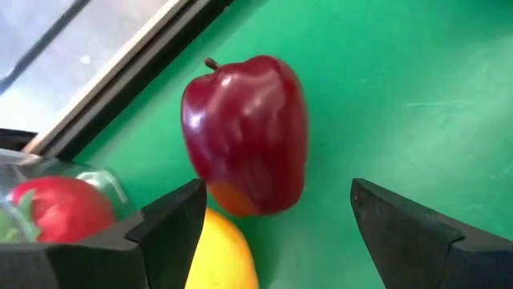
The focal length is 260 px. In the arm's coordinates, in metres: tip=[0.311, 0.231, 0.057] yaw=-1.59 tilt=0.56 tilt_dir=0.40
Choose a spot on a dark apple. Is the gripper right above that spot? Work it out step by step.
Dark apple: at (246, 132)
Going straight down, the gripper lands at: (286, 192)
Gap right in the image ≈ -0.012 m
Gap up in the image ≈ 0.024 m
Image right, in the arm's axes = (cos(yaw), sin(yaw)) = (cos(-1.59), sin(-1.59)) = (-0.019, -1.000)
Image up, in the arm's axes = (-sin(yaw), cos(yaw)) = (1.000, -0.019)
Move = gap right · image right + gap up · image up = -0.012 · (-0.019, -1.000) + 0.024 · (1.000, -0.019) = (0.024, 0.012) m
New position = tip + move = (0.311, 0.231) + (0.024, 0.012) = (0.335, 0.243) m
Length of the move = √(0.024² + 0.012²) = 0.027 m
Lined up (within 0.02 m)? 0.027 ≥ 0.02, so no
